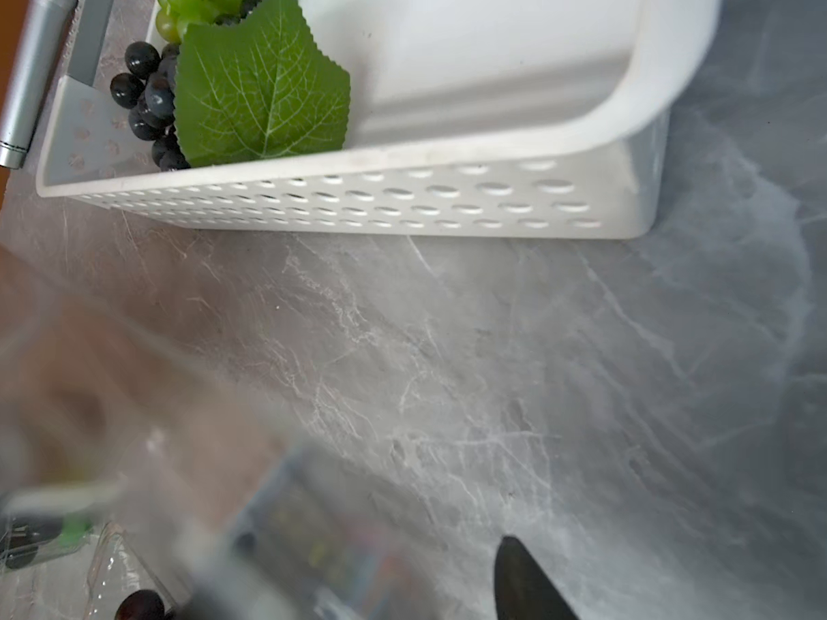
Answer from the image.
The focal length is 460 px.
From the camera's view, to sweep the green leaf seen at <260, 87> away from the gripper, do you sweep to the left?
yes
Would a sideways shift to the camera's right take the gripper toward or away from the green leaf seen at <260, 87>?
away from
